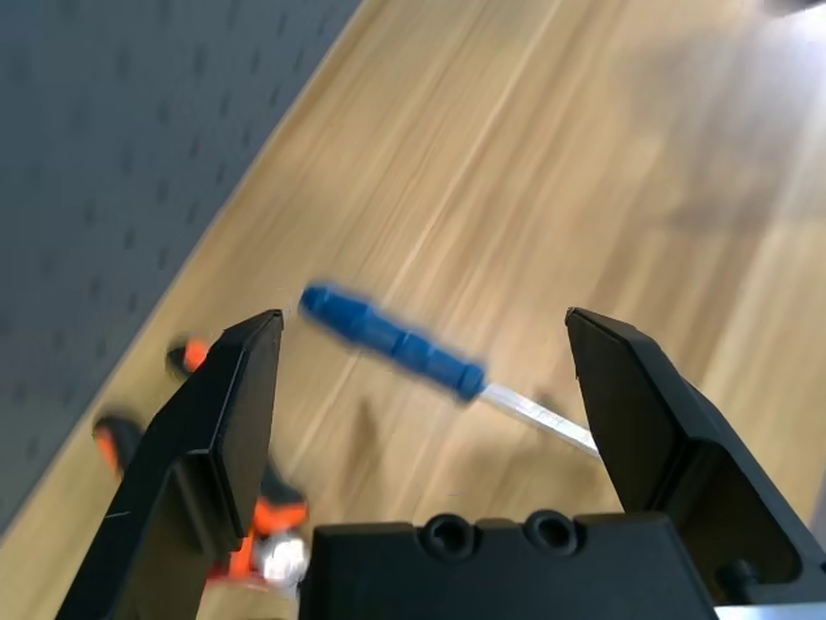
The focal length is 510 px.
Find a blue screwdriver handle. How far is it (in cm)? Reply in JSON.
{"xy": [345, 313], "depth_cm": 22.9}
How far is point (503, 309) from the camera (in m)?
0.232
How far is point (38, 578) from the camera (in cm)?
21.9
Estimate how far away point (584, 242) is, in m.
0.234
